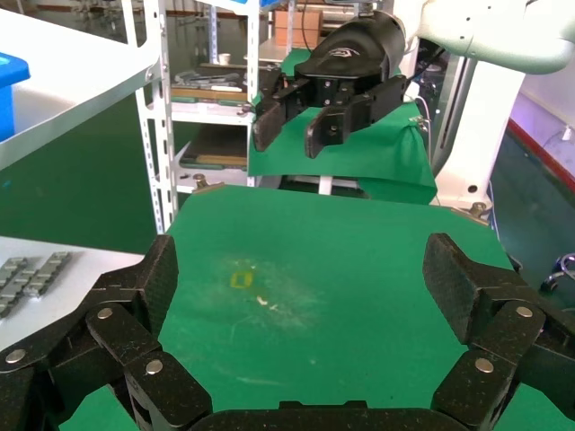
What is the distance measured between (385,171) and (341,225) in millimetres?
851

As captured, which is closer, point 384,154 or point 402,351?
point 402,351

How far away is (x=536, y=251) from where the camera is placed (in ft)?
8.287

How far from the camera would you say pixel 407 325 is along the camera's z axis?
56.0 centimetres

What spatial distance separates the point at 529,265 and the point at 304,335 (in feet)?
7.774

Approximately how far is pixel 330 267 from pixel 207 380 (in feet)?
0.905

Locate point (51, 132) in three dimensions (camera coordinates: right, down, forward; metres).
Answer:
(-0.240, -0.085, 0.387)

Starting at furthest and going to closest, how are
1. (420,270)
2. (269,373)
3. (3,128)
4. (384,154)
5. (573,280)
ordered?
1. (573,280)
2. (384,154)
3. (420,270)
4. (269,373)
5. (3,128)

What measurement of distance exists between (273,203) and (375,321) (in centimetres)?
33.6

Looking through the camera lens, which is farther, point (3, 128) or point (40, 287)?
point (40, 287)

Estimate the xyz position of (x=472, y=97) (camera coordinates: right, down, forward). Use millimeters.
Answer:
(940, -603, 2028)

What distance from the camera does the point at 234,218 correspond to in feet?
2.448

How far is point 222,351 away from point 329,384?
0.140 m

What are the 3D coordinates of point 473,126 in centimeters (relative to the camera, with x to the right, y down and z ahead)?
(98.5, -47.3, 210.5)

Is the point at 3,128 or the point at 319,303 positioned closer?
the point at 3,128

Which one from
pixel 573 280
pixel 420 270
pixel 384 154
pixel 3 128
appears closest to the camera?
pixel 3 128

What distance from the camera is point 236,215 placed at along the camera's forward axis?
754 millimetres

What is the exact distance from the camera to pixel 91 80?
1.671 ft

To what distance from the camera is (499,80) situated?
195.4 cm

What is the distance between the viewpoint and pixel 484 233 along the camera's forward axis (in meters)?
0.773

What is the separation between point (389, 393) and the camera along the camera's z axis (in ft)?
1.532

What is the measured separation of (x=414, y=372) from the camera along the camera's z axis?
49.6 cm

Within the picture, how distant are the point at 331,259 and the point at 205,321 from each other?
244 millimetres
